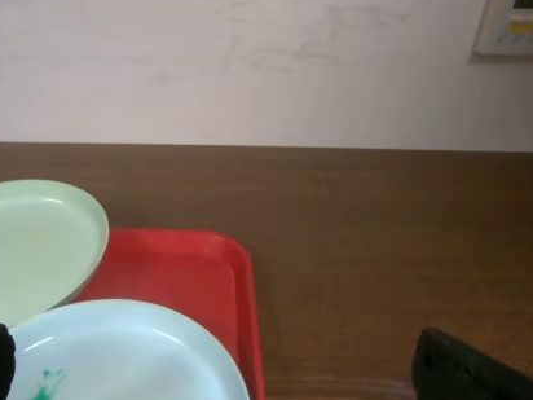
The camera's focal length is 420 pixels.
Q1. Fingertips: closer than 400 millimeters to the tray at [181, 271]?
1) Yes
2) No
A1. 1)

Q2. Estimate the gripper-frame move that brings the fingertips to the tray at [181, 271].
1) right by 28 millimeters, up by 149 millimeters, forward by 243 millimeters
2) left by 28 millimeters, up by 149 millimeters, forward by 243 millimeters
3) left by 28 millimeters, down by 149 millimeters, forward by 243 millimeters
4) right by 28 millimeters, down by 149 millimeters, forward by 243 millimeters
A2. 3)

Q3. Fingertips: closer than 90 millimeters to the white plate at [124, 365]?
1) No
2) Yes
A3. 1)

